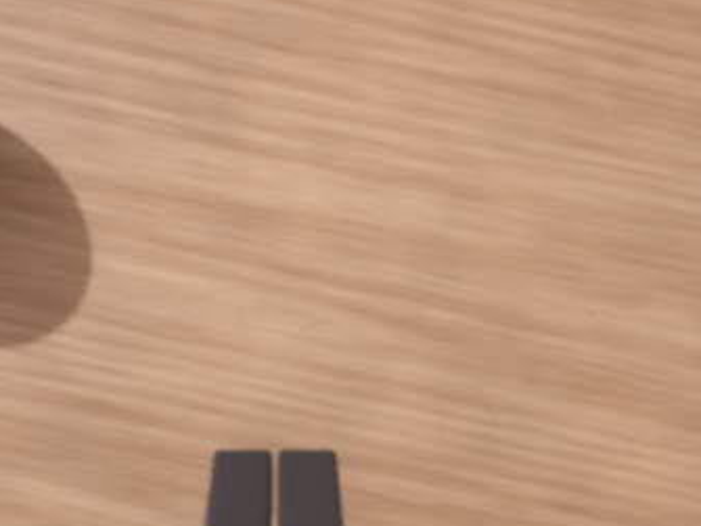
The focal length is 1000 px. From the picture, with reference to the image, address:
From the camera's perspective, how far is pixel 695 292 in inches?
12.62

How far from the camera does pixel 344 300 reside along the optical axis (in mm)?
311

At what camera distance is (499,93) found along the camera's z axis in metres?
0.32

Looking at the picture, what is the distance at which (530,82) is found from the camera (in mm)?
319

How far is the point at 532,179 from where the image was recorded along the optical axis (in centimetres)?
31.8

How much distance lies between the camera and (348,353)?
0.31 meters

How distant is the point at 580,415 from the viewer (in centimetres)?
31.6
